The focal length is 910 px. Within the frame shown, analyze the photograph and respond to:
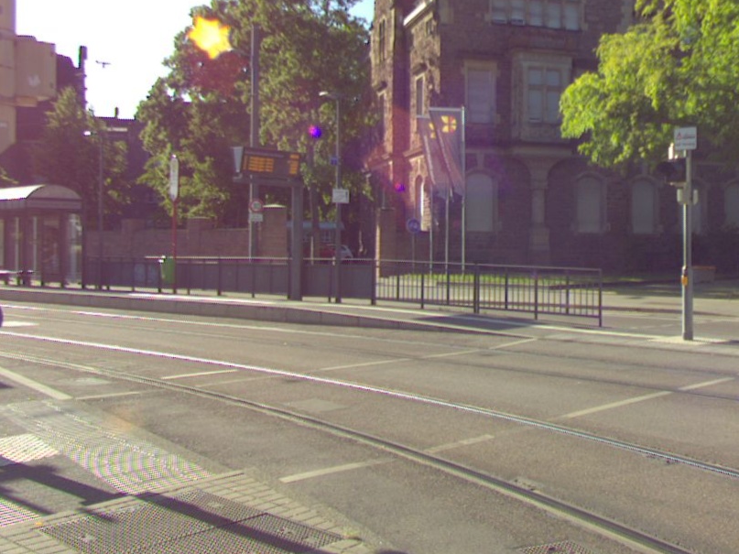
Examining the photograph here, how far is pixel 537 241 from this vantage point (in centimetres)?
4148

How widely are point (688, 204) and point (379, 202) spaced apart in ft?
53.8

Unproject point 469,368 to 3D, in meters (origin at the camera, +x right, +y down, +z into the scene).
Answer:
(1.17, 1.04, 10.61)

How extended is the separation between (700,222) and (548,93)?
1087 cm

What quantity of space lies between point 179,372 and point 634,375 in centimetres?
512

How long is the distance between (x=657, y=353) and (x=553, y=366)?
1821 mm

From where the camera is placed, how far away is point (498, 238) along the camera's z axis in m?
41.6

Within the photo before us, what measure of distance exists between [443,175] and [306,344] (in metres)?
21.3

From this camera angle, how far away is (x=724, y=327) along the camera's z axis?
1557cm

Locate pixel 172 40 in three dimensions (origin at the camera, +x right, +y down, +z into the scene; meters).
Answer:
(-12.78, -15.17, 61.61)

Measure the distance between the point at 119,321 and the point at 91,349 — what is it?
209 inches

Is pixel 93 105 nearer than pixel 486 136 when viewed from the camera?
No

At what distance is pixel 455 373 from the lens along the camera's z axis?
10310 mm

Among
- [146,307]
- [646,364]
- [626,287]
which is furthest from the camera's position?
[626,287]

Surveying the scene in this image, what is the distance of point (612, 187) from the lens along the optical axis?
140ft

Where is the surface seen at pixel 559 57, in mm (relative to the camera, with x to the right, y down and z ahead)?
(8703, -9828, 40930)

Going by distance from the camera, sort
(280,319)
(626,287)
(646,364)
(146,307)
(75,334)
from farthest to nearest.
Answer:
(626,287) → (146,307) → (280,319) → (75,334) → (646,364)

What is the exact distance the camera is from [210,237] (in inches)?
1659

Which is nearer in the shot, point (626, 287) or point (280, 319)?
point (280, 319)

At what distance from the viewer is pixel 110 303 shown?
23.5 metres

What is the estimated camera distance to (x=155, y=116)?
61.6 metres

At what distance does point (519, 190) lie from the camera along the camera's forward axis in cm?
4174

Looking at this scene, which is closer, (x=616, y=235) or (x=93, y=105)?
(x=616, y=235)
